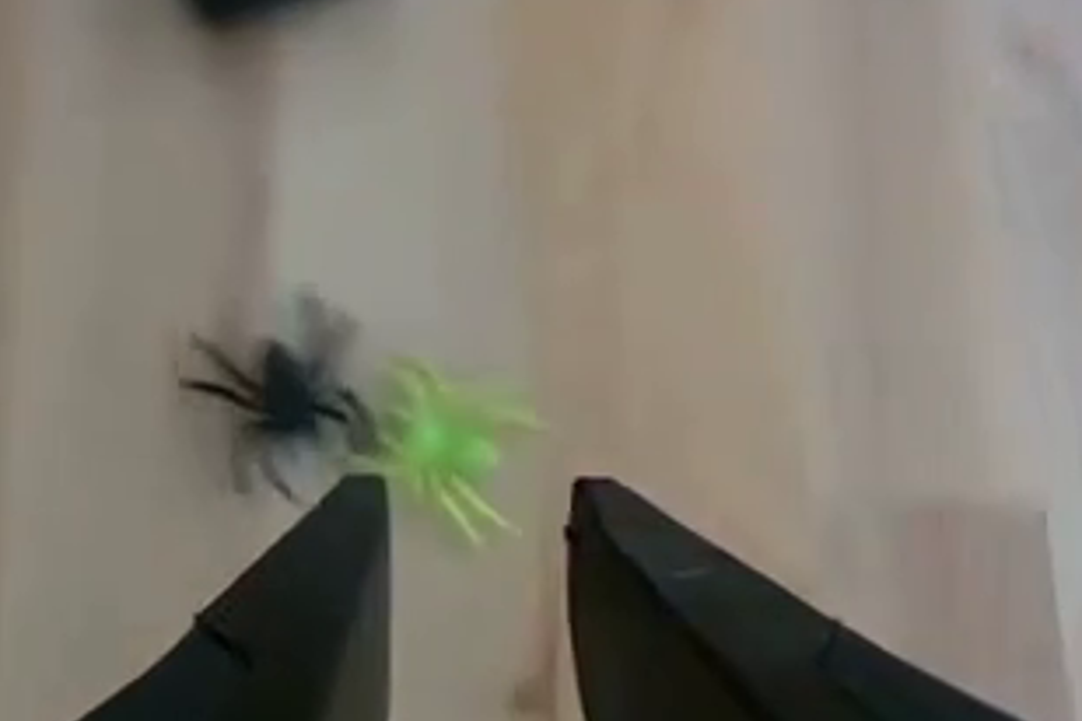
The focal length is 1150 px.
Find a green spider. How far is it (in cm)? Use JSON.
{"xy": [446, 425], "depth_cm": 18.9}
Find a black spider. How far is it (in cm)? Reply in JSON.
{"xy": [299, 404], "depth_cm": 18.7}
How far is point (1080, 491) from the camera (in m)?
0.197
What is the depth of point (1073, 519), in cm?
19.6
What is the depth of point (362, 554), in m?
0.087
